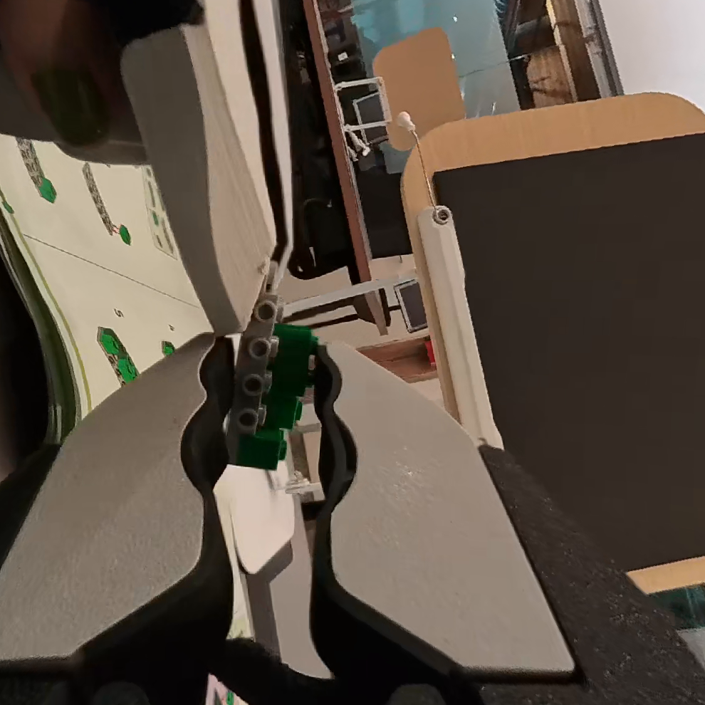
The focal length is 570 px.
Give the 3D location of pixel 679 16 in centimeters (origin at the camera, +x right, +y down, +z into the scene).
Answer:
(192.8, -204.7, 399.9)

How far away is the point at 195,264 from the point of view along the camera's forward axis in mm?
108

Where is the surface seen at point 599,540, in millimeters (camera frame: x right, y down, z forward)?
(154, 122, 392)

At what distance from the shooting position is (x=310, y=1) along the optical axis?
182.1 centimetres

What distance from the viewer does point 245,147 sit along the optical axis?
105 mm

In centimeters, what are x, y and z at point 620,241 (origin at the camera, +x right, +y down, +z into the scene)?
(17.8, -7.5, 43.5)

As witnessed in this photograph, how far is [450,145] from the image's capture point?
43.0cm

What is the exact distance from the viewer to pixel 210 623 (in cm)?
6.8

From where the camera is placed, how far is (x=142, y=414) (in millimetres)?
95

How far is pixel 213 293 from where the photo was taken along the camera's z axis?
0.366ft

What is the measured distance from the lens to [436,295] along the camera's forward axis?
0.401 metres

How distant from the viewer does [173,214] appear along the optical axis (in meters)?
0.103
